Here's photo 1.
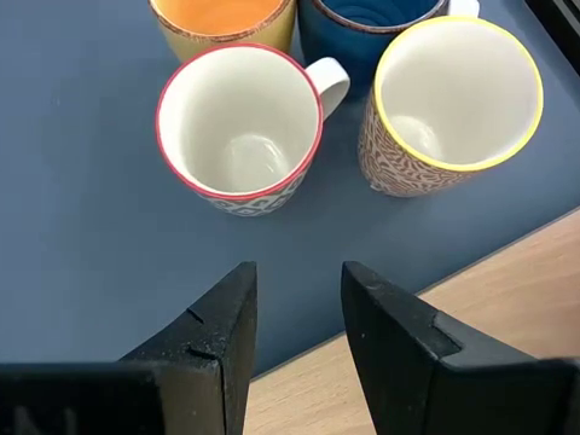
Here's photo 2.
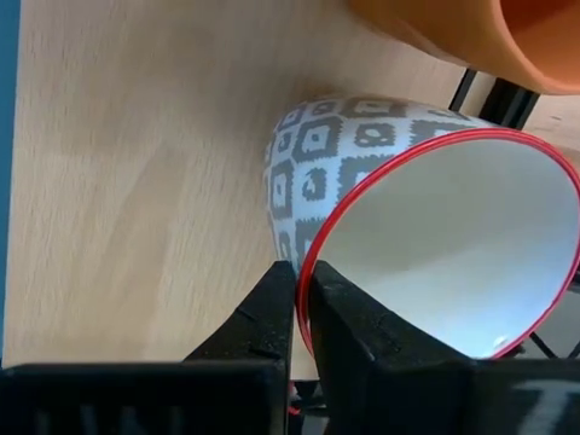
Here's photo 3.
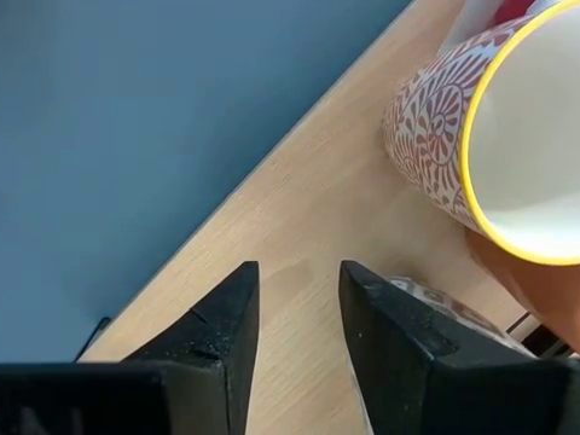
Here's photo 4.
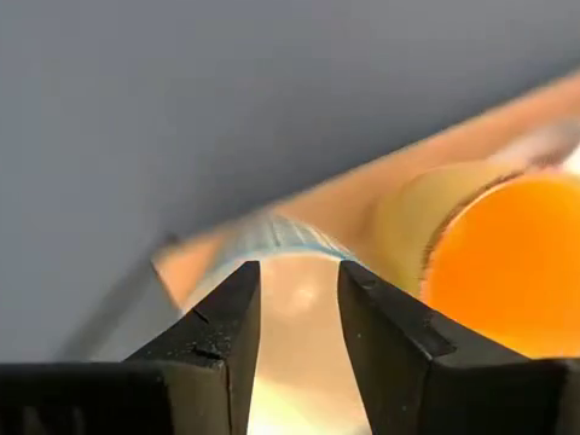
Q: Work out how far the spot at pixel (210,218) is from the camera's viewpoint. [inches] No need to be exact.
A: 11 in.
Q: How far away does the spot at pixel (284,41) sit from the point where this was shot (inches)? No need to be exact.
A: 10 in.
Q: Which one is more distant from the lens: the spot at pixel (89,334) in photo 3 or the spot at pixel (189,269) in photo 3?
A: The spot at pixel (89,334) in photo 3.
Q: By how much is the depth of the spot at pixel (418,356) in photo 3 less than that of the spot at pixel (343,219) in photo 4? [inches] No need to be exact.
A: 7 in.
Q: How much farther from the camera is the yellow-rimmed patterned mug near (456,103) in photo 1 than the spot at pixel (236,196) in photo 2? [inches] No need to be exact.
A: 2 in.
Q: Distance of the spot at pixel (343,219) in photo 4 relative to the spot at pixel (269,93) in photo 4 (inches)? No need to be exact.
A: 4 in.
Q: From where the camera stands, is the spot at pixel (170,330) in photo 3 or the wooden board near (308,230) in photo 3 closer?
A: The spot at pixel (170,330) in photo 3.
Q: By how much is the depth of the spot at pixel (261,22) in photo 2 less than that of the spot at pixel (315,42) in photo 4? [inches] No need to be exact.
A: 4 in.
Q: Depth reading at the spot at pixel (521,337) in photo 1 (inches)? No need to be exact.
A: 9 in.
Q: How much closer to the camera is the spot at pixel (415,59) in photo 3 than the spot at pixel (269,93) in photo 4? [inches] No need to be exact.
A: 2 in.
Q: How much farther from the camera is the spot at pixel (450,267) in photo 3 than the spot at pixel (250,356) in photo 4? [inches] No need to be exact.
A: 7 in.
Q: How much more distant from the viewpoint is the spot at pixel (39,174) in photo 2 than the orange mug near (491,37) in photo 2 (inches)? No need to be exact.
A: 3 in.
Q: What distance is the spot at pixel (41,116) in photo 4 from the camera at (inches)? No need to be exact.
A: 10 in.
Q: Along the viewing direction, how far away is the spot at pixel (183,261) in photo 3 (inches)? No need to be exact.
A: 9 in.
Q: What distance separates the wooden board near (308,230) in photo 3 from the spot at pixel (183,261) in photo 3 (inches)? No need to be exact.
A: 3 in.
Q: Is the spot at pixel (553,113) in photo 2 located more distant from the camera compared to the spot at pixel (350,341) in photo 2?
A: Yes.
